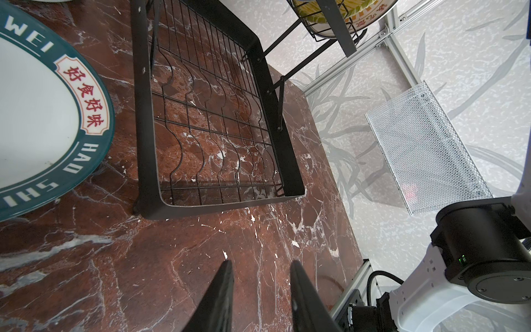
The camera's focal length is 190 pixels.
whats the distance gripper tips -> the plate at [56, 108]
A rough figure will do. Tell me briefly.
Distance is 251 mm.

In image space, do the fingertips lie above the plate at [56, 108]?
No.

